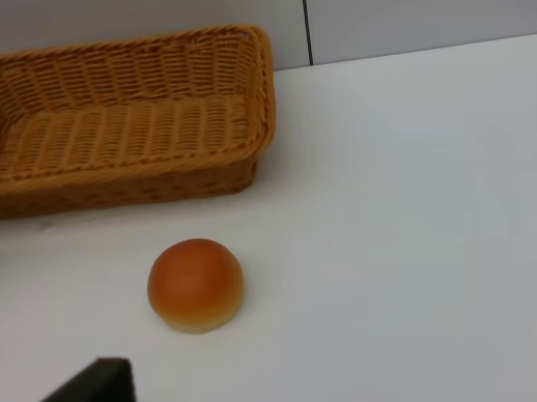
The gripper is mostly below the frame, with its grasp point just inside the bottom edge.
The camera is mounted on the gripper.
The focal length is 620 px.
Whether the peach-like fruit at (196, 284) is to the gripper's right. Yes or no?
No
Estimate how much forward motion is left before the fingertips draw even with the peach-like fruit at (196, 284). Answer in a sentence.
The forward distance from the fingertips along the gripper's axis to the peach-like fruit at (196, 284) is 27.6cm.
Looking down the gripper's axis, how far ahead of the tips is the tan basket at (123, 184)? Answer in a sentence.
Ignoring sideways offset, the tan basket at (123, 184) is ahead of the fingertips along the tool axis by 38.3cm.
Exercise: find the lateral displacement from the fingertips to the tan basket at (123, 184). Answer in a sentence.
The left/right displacement of the tan basket at (123, 184) relative to the tool tip is 17.0cm to the left.
